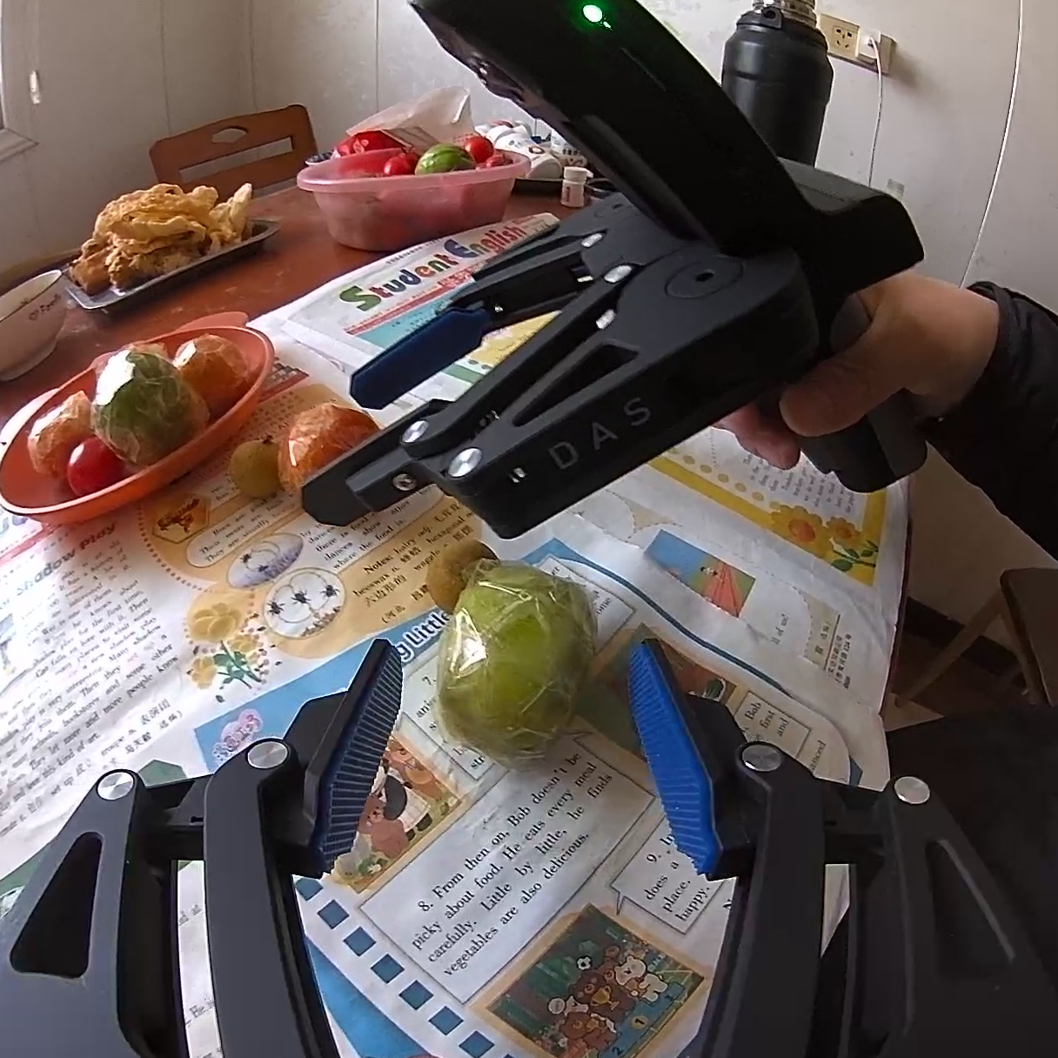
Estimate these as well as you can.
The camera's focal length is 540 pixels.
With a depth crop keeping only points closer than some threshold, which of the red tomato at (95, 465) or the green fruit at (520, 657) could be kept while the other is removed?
the green fruit
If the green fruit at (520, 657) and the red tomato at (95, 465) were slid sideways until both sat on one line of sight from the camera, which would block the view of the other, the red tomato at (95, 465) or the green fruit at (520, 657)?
the green fruit
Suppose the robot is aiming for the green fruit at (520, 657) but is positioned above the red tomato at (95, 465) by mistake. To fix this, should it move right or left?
right
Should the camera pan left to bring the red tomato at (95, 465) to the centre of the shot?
yes
